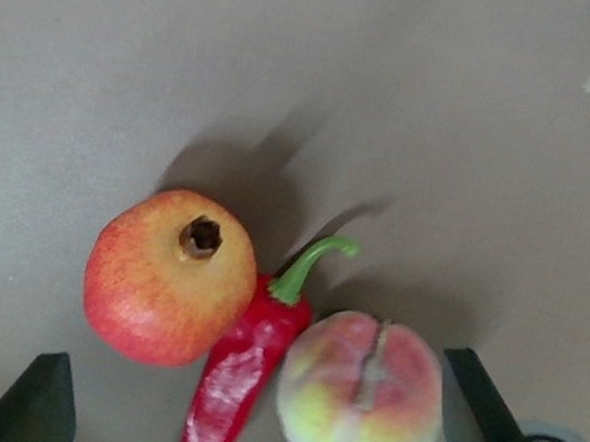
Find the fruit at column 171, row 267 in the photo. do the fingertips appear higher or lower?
Lower.
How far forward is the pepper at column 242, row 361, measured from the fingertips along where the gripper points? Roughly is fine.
0.14 metres.
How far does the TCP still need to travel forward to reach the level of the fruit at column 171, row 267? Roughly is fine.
0.09 metres.
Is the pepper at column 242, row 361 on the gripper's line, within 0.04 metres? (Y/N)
N.
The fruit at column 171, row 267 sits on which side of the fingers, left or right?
Left.
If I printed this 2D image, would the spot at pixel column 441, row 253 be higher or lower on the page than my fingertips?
Higher.
